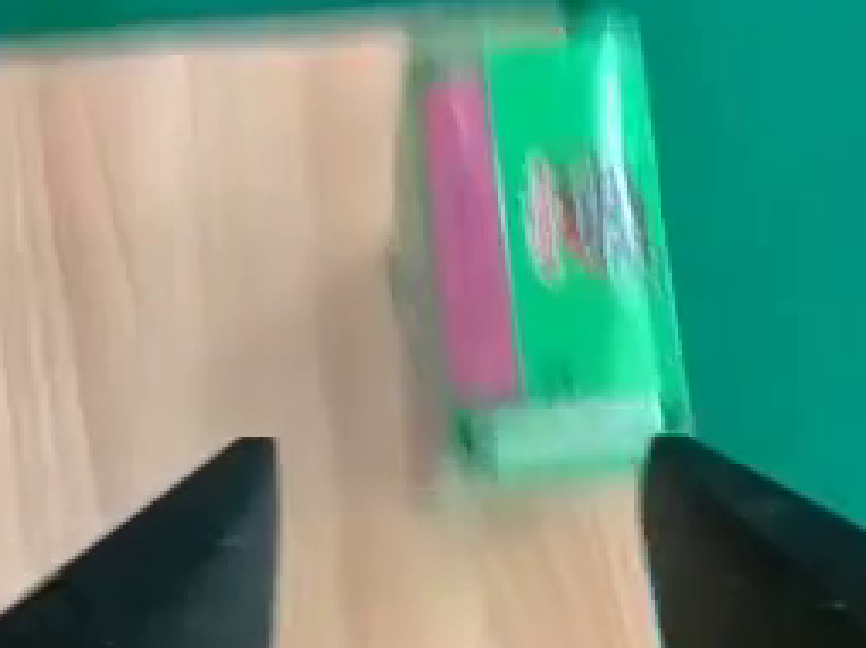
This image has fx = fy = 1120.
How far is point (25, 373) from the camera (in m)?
0.292
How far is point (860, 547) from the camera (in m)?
0.081
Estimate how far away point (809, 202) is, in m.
0.360
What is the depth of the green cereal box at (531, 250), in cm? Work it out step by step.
Physical span ≈ 7.3 cm
Edges: (501, 27), (562, 477)
Apparent span = √((562 − 501)² + (477 − 27)²) = 454 px
Depth = focal length × physical span / apparent span = 1120 × 7.3 / 454 = 18.0 cm
